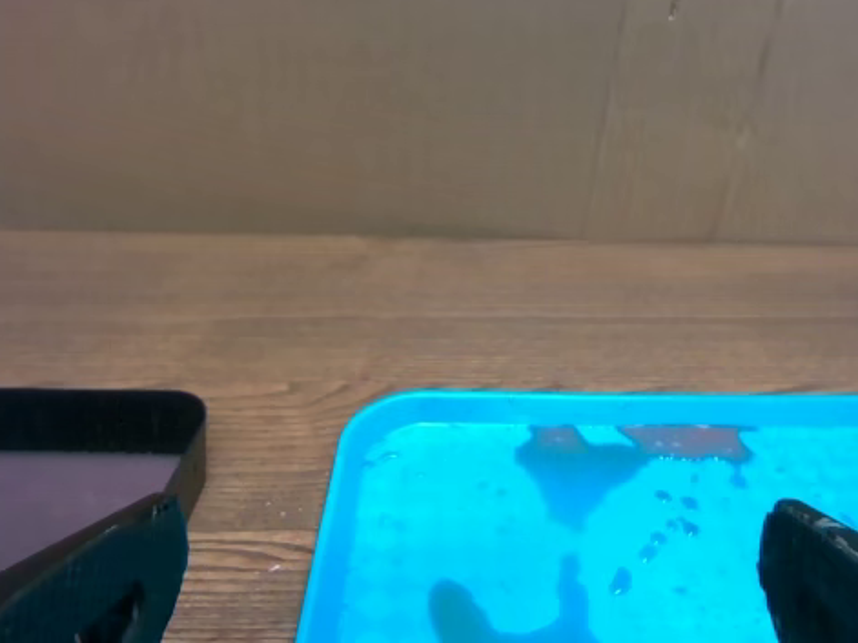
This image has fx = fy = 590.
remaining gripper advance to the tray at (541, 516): 16cm
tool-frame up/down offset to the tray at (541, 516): down: 15cm
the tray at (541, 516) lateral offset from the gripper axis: right: 4cm
